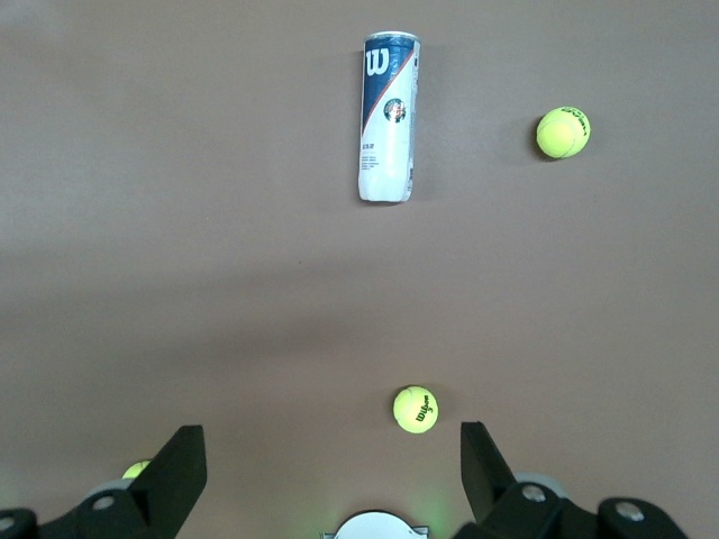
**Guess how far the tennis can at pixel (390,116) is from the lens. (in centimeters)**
55.8 cm

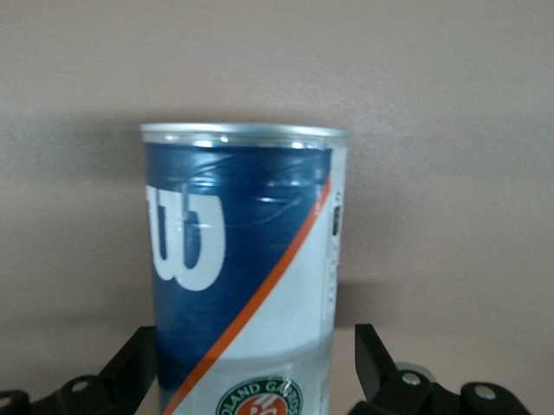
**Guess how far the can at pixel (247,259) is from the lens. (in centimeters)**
10.3 cm

